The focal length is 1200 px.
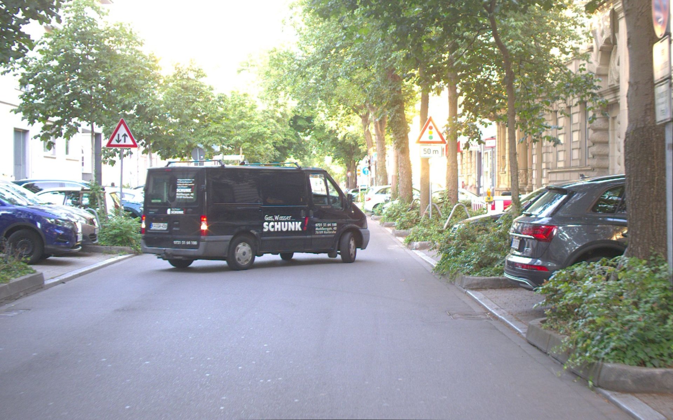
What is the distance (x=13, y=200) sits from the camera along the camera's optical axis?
75.1 ft

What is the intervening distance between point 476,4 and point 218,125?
32786 millimetres

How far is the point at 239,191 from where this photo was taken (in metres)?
22.2

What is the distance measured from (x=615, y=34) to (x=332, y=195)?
1513 cm

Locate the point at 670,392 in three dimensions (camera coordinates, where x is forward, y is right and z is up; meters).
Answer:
(8.68, 2.43, -1.35)

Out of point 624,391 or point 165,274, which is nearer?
point 624,391

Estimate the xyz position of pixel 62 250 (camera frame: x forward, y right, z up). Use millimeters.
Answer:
(22907, -5189, -853)

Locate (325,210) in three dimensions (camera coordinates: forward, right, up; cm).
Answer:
(2376, -18, -10)

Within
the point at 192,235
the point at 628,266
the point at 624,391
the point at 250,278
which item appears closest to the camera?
the point at 624,391

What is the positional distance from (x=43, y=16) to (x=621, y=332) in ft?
31.7

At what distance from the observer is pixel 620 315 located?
956 centimetres

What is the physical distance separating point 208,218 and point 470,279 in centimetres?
555

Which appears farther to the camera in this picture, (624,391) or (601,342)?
(601,342)

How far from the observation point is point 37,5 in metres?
16.0

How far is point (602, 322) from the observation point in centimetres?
977

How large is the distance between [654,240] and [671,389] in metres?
2.64

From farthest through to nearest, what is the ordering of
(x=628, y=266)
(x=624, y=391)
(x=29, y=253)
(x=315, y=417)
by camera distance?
(x=29, y=253), (x=628, y=266), (x=624, y=391), (x=315, y=417)

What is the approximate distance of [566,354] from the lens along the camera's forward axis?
10.4m

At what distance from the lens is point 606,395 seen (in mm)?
9173

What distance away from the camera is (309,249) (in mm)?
23612

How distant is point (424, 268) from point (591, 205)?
31.9 feet

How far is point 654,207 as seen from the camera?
11087mm

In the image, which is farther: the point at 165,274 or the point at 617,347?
the point at 165,274
